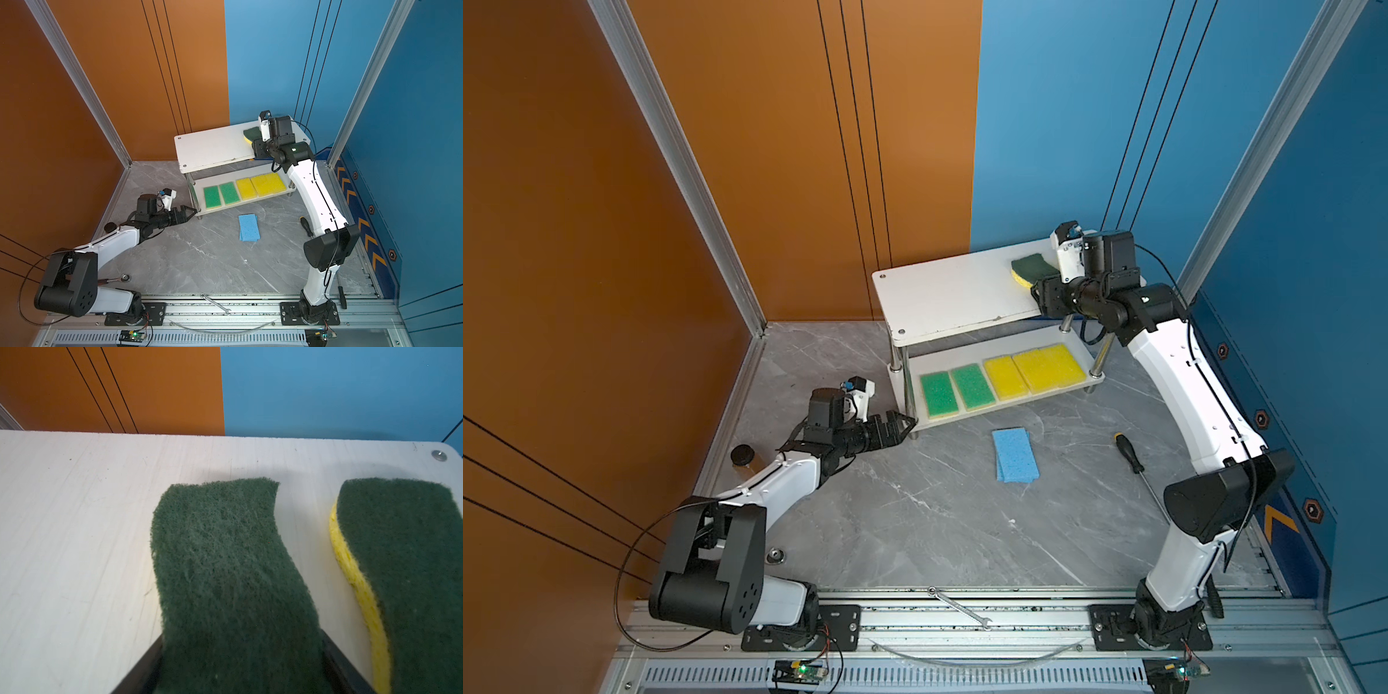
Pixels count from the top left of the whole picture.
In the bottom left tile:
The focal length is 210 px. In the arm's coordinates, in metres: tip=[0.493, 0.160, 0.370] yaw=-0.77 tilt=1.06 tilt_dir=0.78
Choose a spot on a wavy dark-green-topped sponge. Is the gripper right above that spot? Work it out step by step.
Wavy dark-green-topped sponge: at (225, 567)
Spot straight below the gripper: (244, 642)
Error right in the image: about -0.010 m
Error up in the image: about 0.026 m
Image right, in the arm's axes = (cos(yaw), sin(yaw)) = (cos(-0.77), sin(-0.77)) = (0.718, -0.696)
Image up, in the arm's axes = (-sin(yaw), cos(yaw)) = (0.696, 0.718)
Move = error right * image right + error up * image up = -0.010 * (0.718, -0.696) + 0.026 * (0.696, 0.718) = (0.011, 0.026) m
Goal = tip + move = (0.493, 0.160) + (0.011, 0.026) = (0.504, 0.186) m
Distance to move = sqrt(0.011^2 + 0.026^2) = 0.028 m
Lined up (within 0.02 m)? 0.028 >= 0.02, so no
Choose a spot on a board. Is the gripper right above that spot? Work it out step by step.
Board: at (56, 535)
Spot straight below the gripper: (244, 642)
Error right in the image: about -0.118 m
Error up in the image: about 0.056 m
Image right, in the arm's axes = (cos(yaw), sin(yaw)) = (cos(-0.77), sin(-0.77)) = (0.718, -0.696)
Image up, in the arm's axes = (-sin(yaw), cos(yaw)) = (0.696, 0.718)
Move = error right * image right + error up * image up = -0.118 * (0.718, -0.696) + 0.056 * (0.696, 0.718) = (-0.046, 0.122) m
Goal = tip + move = (0.493, 0.160) + (-0.046, 0.122) = (0.447, 0.282) m
Distance to move = sqrt((-0.046)^2 + 0.122^2) = 0.130 m
Lined up (within 0.02 m)? 0.130 >= 0.02, so no
